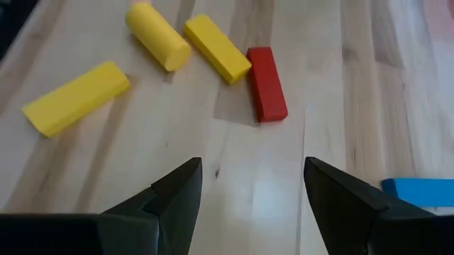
(1) For a robot that picked up the red block at (272, 112), which way would it carry it to reach the yellow block at (62, 106), left or right in the frame?
Solution: left
(2) With respect to the yellow cylinder, is the red block at (272, 112) on the right or the left as seen in the photo?
Solution: right
(3) left or right: which way does the yellow cylinder go to reach the blue block at (426, 192)?
Solution: right
(4) In the wrist camera image, which vertical direction is the blue block at (426, 192) from the yellow cylinder? Reply with down or up.
Solution: down
